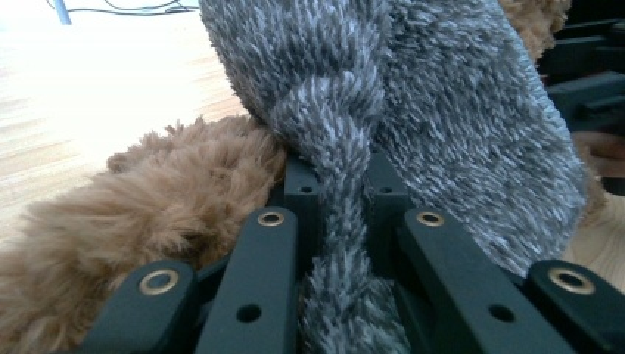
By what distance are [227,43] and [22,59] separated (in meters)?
0.305

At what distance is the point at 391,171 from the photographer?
0.313 feet

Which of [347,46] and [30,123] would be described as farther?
[30,123]

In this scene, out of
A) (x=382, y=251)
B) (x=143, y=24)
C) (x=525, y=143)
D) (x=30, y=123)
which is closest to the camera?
(x=382, y=251)

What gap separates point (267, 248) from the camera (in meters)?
0.068

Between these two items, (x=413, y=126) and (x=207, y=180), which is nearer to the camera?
(x=207, y=180)

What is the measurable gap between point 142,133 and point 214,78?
0.334 ft

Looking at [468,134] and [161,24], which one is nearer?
[468,134]

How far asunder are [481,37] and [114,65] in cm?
31.9

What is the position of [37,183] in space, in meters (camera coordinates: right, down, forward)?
(-0.170, 0.005, 0.197)

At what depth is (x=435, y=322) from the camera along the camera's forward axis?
6.7 centimetres

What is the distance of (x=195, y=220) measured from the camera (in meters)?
0.094

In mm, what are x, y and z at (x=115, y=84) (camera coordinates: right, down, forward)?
(-174, -82, 283)

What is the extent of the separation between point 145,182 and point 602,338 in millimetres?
110

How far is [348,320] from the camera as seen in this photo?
82 millimetres

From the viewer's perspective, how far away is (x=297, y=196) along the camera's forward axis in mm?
85

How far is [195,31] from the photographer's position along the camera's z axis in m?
0.387

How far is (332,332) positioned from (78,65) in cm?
34.2

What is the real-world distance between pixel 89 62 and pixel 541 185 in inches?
14.43

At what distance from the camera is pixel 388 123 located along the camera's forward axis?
13.3 cm

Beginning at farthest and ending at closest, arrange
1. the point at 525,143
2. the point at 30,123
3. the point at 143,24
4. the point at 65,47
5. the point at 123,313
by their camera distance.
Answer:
the point at 143,24
the point at 65,47
the point at 30,123
the point at 525,143
the point at 123,313

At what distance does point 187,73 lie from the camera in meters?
0.317

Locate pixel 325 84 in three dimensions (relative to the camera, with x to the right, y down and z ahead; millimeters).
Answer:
(4, -28, 99)
